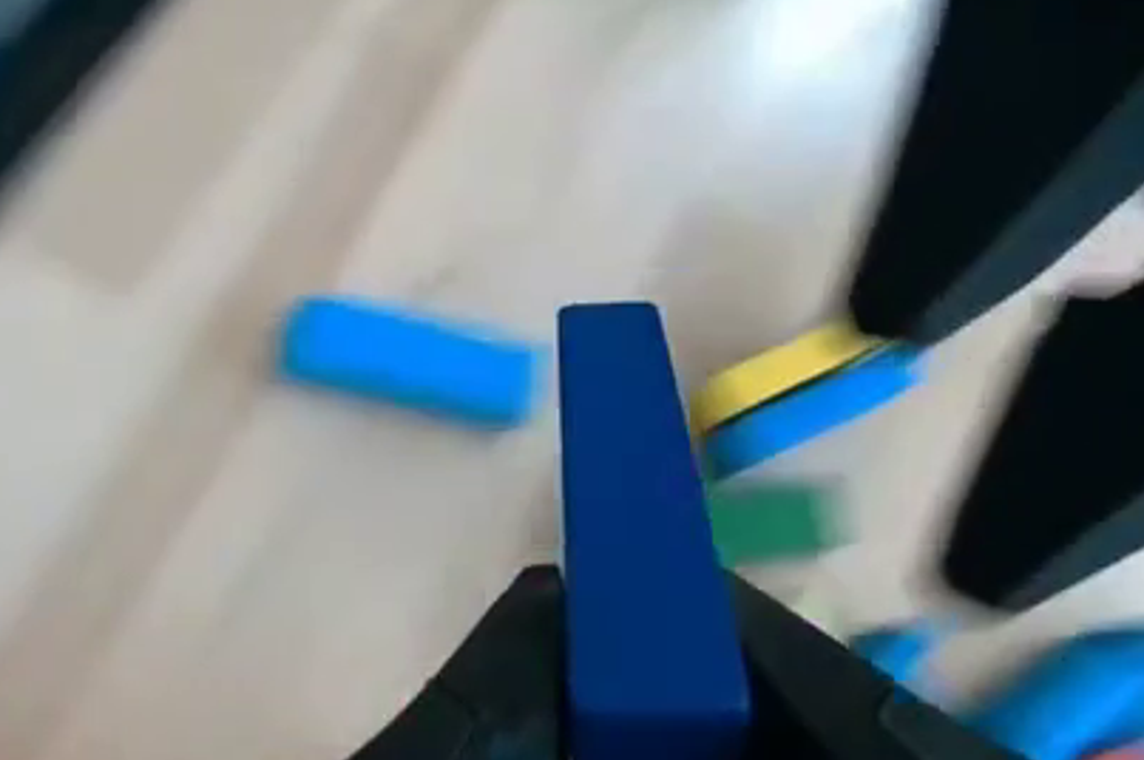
Operator: If the photo is flipped horizontally, on which side of the blue block near x=407, y=361 would the green block near x=773, y=520 appear: right or left?
Robot: left
Operator: If the camera image were flipped horizontally, on which side of the green block near x=773, y=520 would the blue block near x=407, y=361 appear, left or right?
Robot: right
